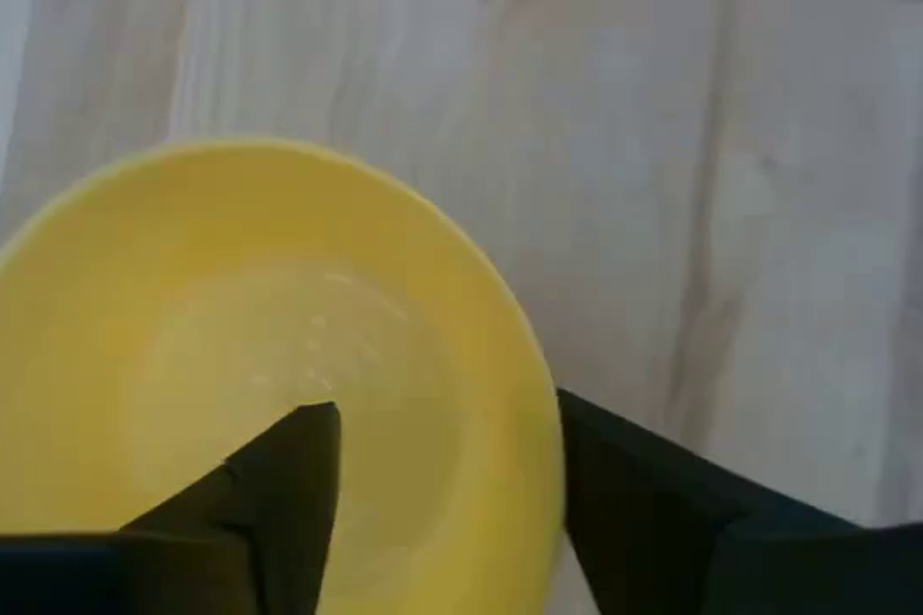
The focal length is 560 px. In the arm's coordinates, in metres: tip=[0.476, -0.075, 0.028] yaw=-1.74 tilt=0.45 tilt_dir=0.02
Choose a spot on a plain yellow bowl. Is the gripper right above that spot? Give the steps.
Plain yellow bowl: pixel (240, 282)
Going straight down, the gripper lands at: (435, 403)
Offset right in the image ≈ -0.044 m
Offset up in the image ≈ 0.028 m
Image right, in the arm's axes = (cos(yaw), sin(yaw)) = (cos(-1.74), sin(-1.74)) = (-0.168, -0.986)
Image up, in the arm's axes = (-sin(yaw), cos(yaw)) = (0.986, -0.168)
Move = offset right × image right + offset up × image up = -0.044 × (-0.168, -0.986) + 0.028 × (0.986, -0.168) = (0.035, 0.039) m
Target = tip + move = (0.476, -0.075) + (0.035, 0.039) = (0.511, -0.036) m
Length of the move = √(0.035² + 0.039²) = 0.052 m
Lined up (within 0.02 m)? 0.052 ≥ 0.02, so no
